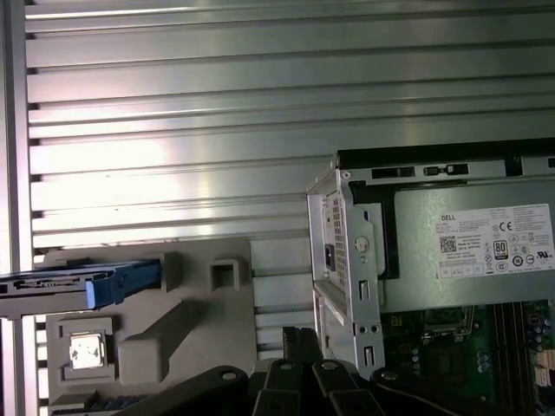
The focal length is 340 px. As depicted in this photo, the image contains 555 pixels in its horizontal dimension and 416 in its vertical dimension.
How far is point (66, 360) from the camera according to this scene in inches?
13.73

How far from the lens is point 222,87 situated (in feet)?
1.244

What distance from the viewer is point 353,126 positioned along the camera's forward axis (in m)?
0.381

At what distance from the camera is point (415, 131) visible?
1.255 ft

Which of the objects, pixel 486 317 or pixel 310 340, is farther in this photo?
pixel 486 317

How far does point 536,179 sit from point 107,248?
38.3cm

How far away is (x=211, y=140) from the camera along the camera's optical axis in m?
0.376

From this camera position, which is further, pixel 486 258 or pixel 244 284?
pixel 244 284

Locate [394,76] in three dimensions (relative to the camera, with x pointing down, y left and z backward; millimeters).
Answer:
(-153, -132, -385)

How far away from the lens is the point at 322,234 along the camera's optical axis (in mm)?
361

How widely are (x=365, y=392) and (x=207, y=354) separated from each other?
0.984 ft

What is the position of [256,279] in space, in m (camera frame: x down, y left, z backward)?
(0.072, 0.023, -0.369)

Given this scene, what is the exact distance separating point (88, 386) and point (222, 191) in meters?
0.243

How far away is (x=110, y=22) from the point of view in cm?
37.9

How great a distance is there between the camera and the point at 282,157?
0.377m

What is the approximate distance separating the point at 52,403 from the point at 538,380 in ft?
1.608

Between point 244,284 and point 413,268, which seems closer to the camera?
point 413,268

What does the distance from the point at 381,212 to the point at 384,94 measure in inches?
9.09

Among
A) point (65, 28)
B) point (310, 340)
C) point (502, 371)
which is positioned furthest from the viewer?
point (65, 28)

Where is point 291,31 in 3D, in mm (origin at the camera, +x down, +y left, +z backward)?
(-204, -16, -384)

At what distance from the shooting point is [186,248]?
0.365m

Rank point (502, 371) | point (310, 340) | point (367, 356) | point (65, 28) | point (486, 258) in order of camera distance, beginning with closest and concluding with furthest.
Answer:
point (310, 340)
point (367, 356)
point (486, 258)
point (502, 371)
point (65, 28)

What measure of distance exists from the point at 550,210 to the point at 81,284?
304 millimetres
